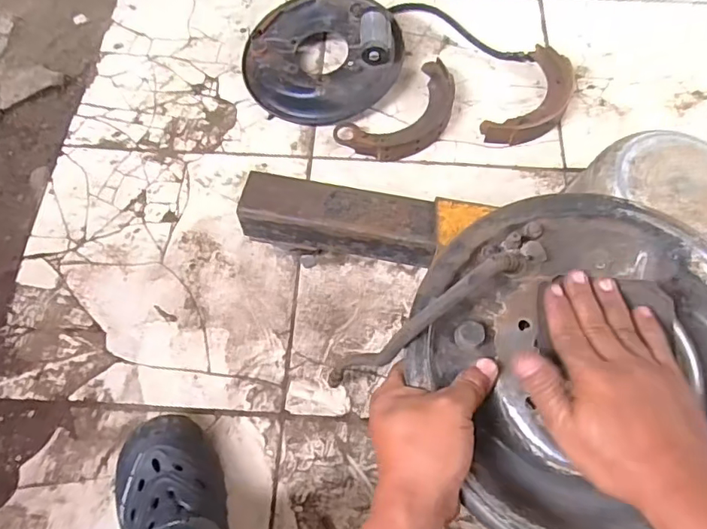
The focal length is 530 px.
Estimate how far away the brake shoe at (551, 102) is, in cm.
87.1
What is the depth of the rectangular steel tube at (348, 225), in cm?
64.0
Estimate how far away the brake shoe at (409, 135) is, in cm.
86.4
